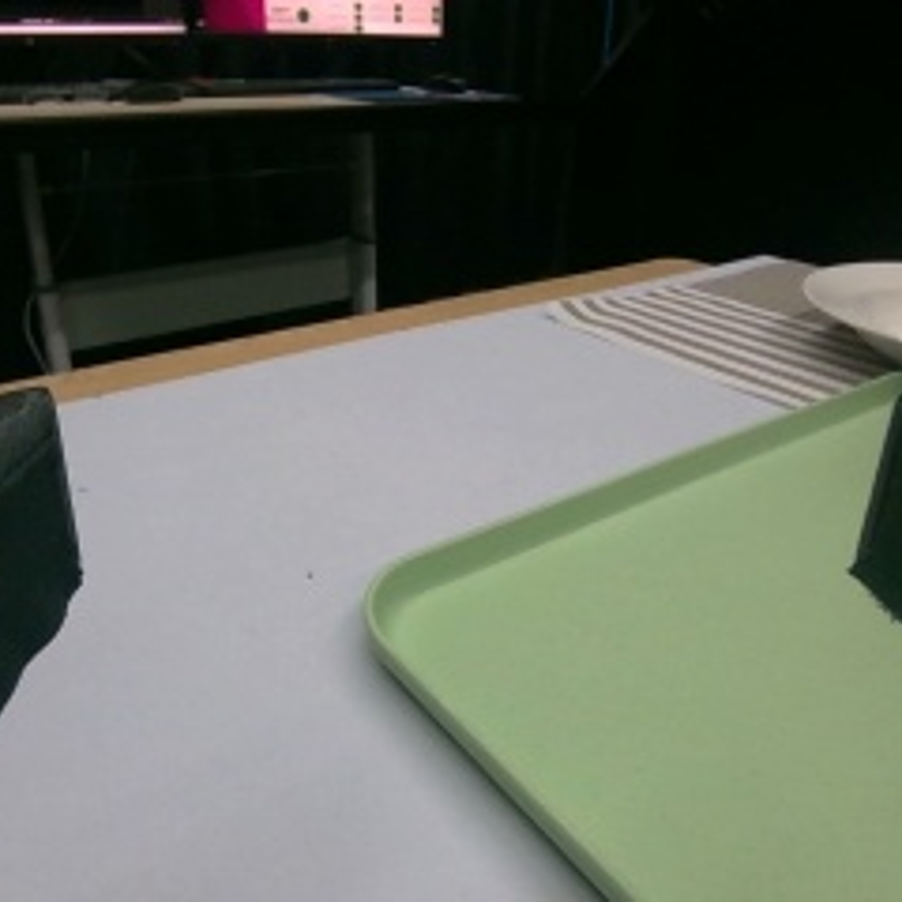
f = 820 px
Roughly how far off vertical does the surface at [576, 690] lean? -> About 90°
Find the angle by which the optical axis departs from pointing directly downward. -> About 64°
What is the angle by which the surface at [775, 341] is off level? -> About 1°
